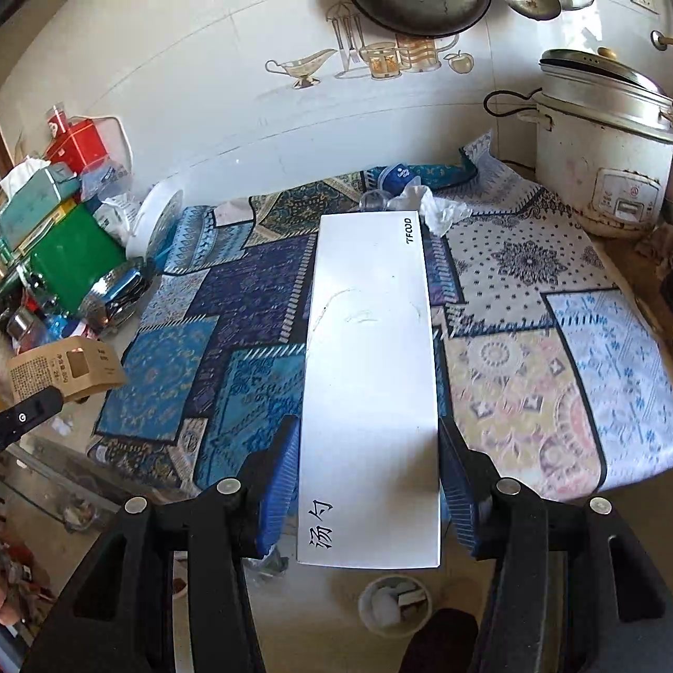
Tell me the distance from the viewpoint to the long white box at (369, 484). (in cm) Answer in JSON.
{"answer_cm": 10.5}

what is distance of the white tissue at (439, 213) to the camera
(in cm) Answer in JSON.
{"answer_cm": 45.2}

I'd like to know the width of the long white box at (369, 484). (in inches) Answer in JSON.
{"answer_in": 1.9}

